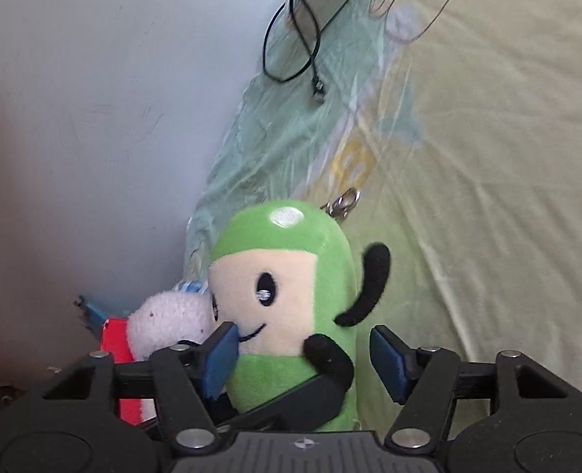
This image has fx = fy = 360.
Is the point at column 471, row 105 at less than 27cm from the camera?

Yes.

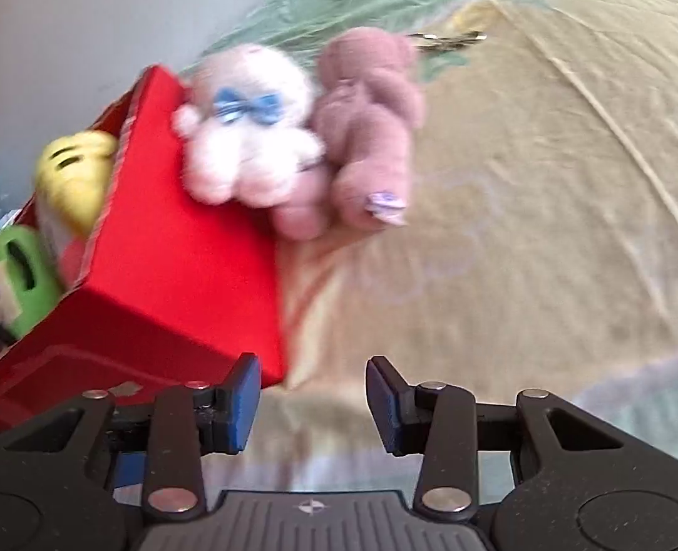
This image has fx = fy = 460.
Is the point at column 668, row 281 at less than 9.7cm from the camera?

No.

